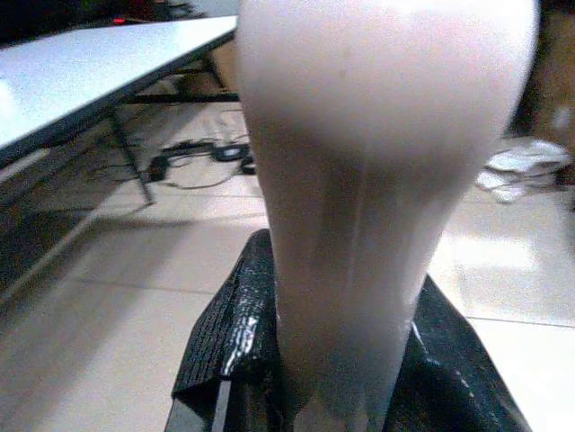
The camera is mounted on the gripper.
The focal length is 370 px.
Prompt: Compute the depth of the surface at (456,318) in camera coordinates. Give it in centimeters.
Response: 6.1 centimeters

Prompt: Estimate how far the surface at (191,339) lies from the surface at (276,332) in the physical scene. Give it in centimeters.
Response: 1.5 centimeters

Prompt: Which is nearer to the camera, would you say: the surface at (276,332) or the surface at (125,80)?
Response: the surface at (276,332)

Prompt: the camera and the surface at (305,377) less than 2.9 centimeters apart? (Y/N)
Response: N

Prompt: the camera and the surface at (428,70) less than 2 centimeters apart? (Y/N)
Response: N

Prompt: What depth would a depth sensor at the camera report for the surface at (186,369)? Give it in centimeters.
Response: 5.8 centimeters

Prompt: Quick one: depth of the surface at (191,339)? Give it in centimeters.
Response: 6.2 centimeters

